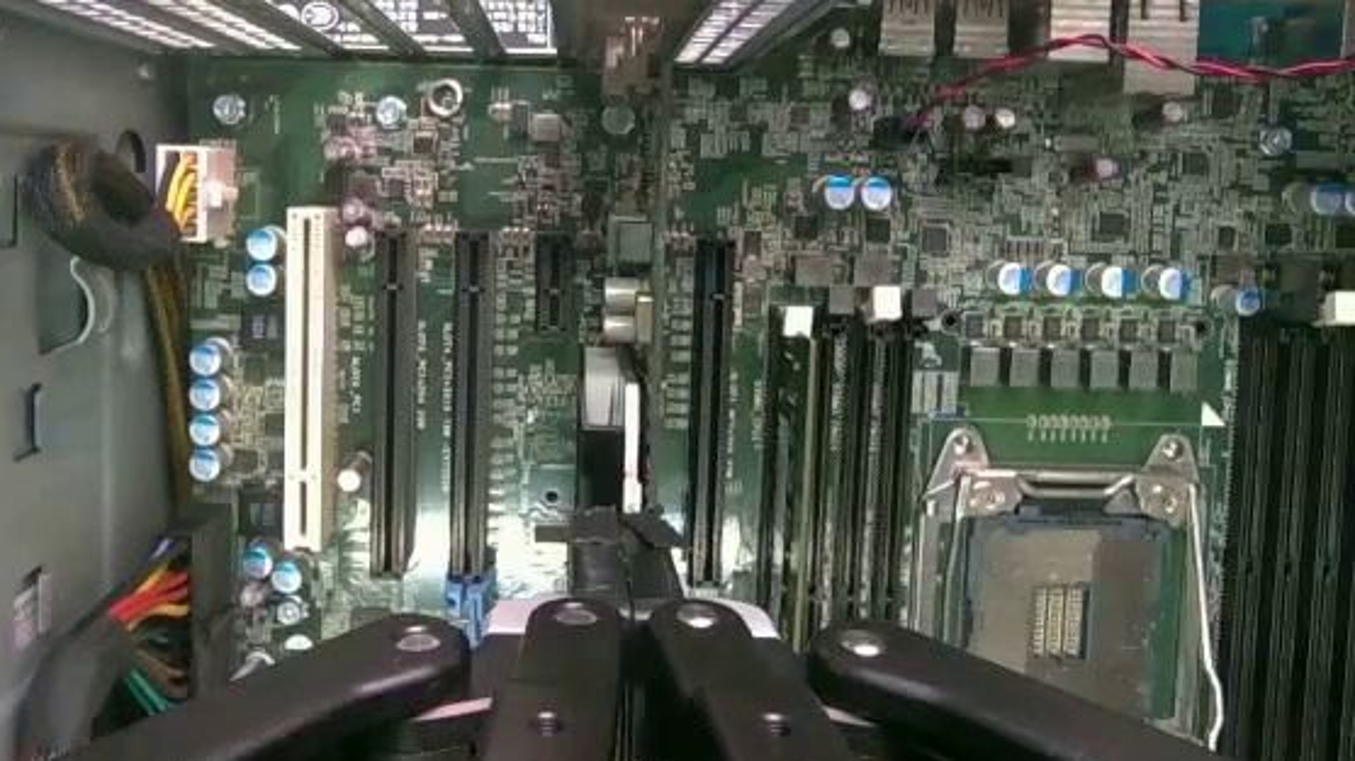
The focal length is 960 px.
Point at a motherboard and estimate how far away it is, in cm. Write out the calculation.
Position in the image: (898, 346)
Edge pixels: (192, 301), (1239, 393)
Size in pixels = √((1239 − 192)² + (393 − 301)²) = 1051 px
True size ≈ 27.6 cm
Distance from the camera = focal length × true size ÷ size in pixels = 960 × 27.6 ÷ 1051 = 25.2 cm
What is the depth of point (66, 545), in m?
0.21
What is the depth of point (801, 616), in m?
0.25
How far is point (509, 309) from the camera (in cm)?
25.0
